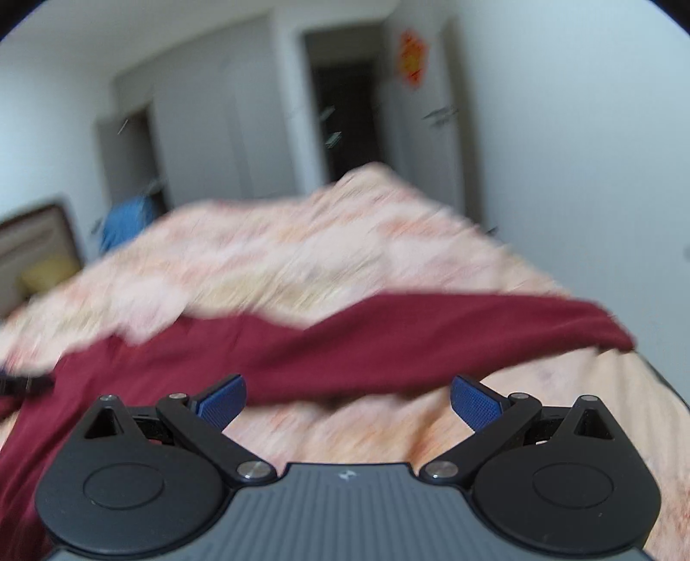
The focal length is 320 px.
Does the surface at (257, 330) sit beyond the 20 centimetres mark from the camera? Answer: yes
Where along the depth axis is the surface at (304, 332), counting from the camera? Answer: 32.0 centimetres
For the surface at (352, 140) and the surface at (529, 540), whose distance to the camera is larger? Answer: the surface at (352, 140)
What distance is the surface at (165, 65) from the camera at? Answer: 208.9 centimetres
